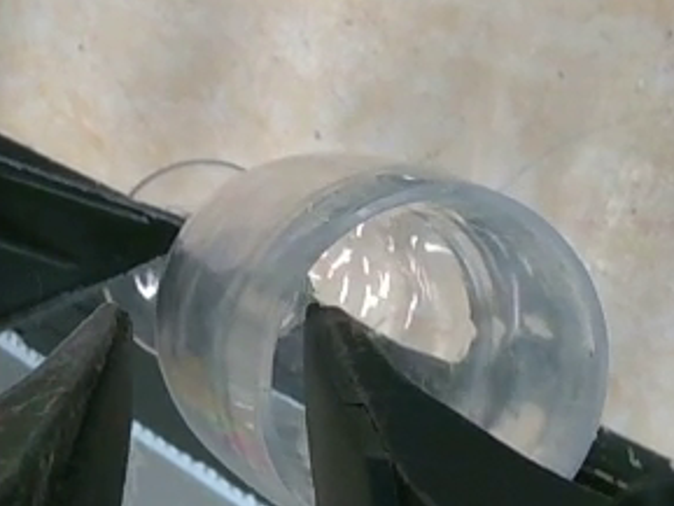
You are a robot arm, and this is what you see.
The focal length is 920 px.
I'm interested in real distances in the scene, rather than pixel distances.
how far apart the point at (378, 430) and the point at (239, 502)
52.6 cm
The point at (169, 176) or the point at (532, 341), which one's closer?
The point at (532, 341)
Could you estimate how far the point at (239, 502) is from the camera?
59.6 cm
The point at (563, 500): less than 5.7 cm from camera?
No
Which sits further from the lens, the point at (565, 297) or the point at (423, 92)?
The point at (423, 92)
